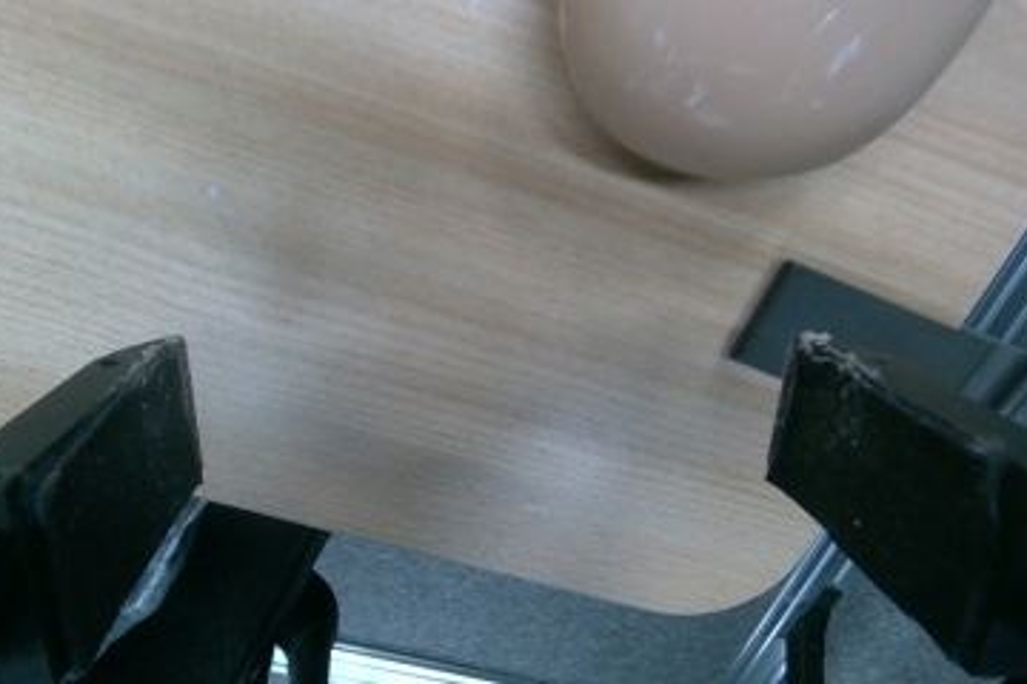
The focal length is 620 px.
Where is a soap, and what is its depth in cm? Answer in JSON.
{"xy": [757, 69], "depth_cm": 7.6}
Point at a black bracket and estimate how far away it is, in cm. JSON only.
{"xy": [845, 323], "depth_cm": 11.1}
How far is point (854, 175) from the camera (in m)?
0.10
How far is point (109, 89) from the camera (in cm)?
10.1
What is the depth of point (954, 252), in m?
0.11
